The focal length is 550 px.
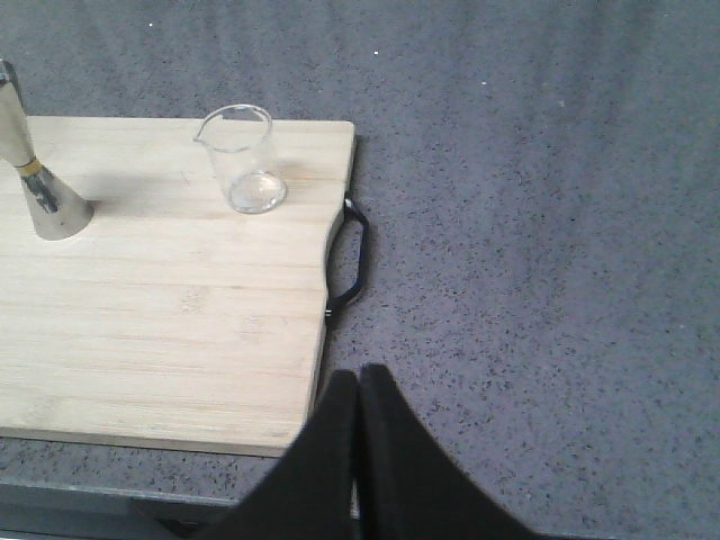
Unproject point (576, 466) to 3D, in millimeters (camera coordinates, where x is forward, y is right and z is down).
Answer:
(288, 110, 108)

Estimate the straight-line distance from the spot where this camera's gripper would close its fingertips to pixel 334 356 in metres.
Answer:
0.22

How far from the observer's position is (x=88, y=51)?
0.59 meters

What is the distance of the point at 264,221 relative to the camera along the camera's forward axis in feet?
1.29

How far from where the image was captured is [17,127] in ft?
1.12

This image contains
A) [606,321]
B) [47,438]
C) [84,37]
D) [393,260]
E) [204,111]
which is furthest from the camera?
[84,37]

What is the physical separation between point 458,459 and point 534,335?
0.303 ft

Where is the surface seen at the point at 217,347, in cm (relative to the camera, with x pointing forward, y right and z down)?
(32.6, -8.7, 5.3)

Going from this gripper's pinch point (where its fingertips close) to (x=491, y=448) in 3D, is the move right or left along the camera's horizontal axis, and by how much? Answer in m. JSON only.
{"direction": "right", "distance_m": 0.067}

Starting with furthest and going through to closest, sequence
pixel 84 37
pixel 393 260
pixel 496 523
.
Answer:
pixel 84 37, pixel 393 260, pixel 496 523

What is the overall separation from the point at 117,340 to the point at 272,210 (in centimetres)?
13.4

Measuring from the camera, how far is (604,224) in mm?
393

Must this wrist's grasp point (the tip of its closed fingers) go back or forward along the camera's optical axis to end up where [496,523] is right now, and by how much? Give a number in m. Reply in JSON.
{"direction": "back", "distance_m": 0.052}

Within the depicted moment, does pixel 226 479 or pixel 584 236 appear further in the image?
pixel 584 236

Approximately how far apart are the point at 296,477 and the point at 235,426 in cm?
23.4

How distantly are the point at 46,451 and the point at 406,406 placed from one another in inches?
11.38

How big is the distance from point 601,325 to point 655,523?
113 mm

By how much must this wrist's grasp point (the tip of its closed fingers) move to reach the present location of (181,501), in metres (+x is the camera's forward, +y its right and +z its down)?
(0.164, -0.093, 0.091)

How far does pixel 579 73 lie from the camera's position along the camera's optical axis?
514 mm

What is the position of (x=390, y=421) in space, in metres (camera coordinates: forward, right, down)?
(0.091, 0.004, 0.027)

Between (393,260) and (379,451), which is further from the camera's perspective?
(393,260)

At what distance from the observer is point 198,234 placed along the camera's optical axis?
1.278ft

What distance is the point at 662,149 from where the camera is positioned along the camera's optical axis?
1.444 ft

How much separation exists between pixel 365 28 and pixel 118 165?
0.988ft

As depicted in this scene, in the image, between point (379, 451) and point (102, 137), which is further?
point (102, 137)

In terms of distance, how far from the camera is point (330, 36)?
0.59m

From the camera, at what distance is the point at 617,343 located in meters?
0.33
